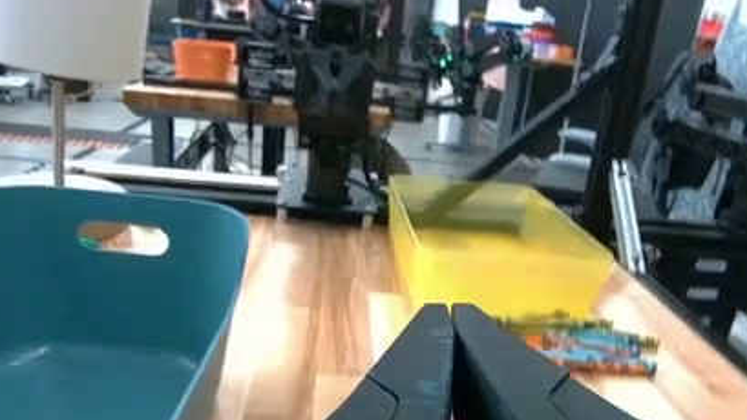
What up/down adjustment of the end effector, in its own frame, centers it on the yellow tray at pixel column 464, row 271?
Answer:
down 15.7 centimetres
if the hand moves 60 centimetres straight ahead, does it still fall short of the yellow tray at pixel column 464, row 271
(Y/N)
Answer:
N
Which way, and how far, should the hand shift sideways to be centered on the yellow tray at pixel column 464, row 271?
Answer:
right 4.7 centimetres
